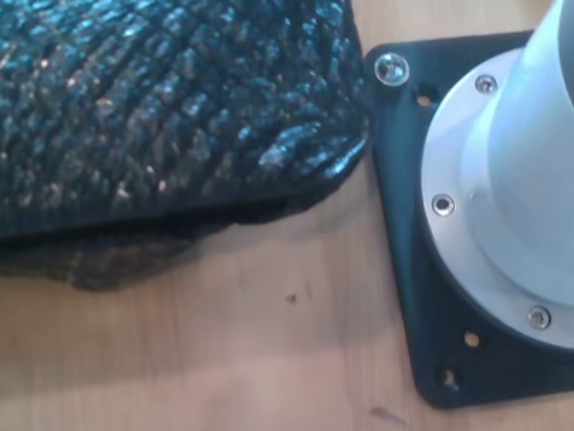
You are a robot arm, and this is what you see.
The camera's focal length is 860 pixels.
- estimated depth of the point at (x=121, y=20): 241 mm
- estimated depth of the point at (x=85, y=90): 234 mm
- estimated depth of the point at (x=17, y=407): 304 mm
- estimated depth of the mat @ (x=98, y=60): 236 mm
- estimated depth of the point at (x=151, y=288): 320 mm
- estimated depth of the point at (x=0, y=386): 306 mm
